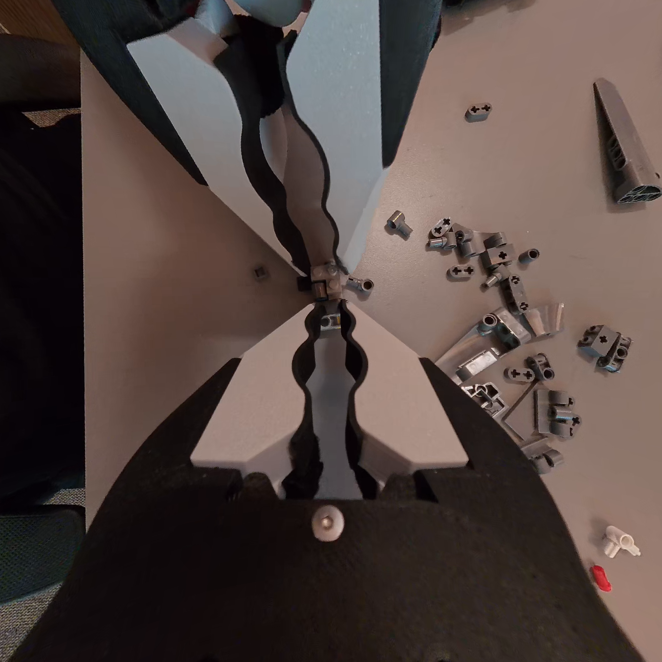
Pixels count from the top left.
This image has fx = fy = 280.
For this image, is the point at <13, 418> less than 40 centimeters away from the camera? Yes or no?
Yes
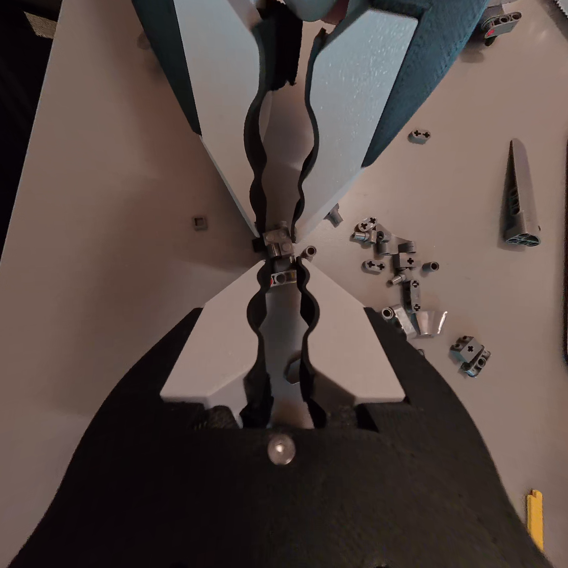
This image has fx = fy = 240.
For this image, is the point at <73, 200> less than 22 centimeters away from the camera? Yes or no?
Yes
